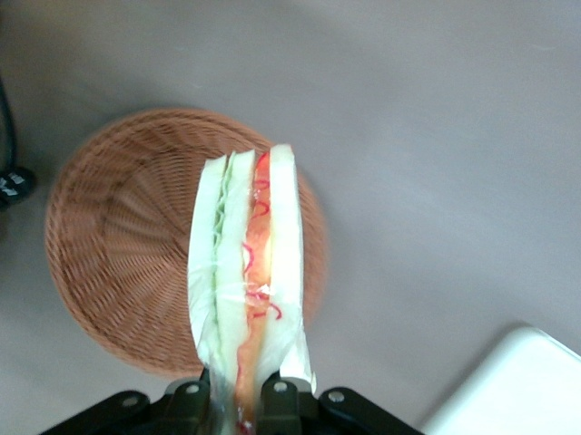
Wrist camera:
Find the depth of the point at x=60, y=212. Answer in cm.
That's 36.7 centimeters.
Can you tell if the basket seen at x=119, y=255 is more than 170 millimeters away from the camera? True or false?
true
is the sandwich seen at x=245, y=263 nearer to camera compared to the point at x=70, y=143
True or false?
true
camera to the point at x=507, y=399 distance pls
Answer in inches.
Estimated at 17.8 inches.
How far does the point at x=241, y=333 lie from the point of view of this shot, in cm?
Approximately 13.0 centimeters.
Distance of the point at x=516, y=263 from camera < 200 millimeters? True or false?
false
